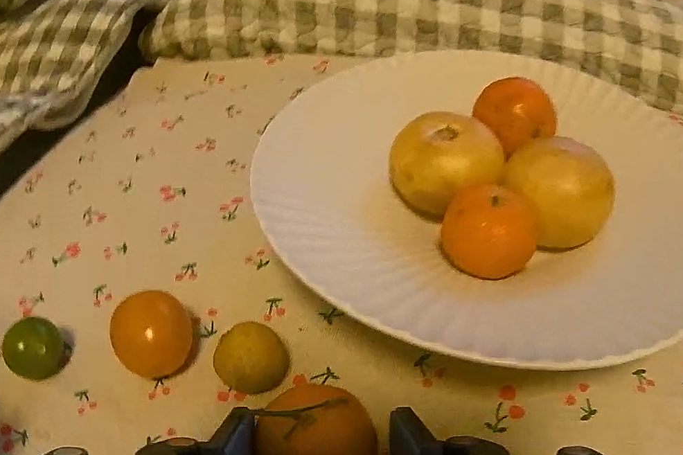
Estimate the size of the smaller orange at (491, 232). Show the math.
True size ≈ 3.7 cm
Opposite edges: (445, 214), (535, 250)
Size in pixels = √((535 - 445)² + (250 - 214)²) = 97 px
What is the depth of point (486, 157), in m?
0.200
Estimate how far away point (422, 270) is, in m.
0.195
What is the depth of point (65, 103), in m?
0.311
